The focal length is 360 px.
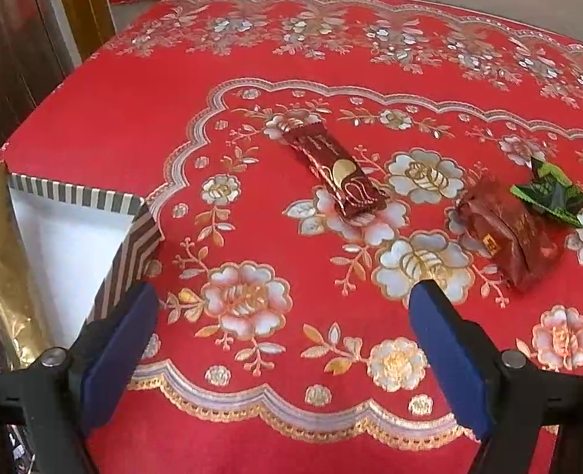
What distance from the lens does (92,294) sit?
18.8 centimetres

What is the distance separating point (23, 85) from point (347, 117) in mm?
566

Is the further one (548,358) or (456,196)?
(456,196)

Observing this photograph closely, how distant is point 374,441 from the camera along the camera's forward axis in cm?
14.9

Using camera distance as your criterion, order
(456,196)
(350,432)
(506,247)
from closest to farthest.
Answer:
(350,432) < (506,247) < (456,196)

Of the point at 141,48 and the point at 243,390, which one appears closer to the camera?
the point at 243,390

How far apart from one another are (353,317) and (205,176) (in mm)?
139

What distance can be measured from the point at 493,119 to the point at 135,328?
0.324 metres

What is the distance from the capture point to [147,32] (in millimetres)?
399

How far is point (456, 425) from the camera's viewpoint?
5.87 inches

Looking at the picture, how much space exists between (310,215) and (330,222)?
0.044 feet

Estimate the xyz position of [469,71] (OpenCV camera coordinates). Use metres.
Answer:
(0.199, -0.176, 0.328)

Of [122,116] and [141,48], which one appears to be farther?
[141,48]

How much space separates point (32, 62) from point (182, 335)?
1.980ft

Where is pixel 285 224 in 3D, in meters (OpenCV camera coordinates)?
(-0.004, -0.008, 0.220)

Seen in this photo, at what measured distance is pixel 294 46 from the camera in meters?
0.349

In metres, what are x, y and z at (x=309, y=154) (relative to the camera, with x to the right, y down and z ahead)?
(0.012, -0.056, 0.240)

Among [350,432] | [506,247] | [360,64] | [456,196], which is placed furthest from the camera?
[360,64]

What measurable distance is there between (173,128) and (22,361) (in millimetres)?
213

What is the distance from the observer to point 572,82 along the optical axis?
32.9 centimetres

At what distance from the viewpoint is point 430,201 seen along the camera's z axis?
22.8cm

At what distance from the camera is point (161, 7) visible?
45.5 centimetres

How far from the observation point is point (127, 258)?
0.172 metres
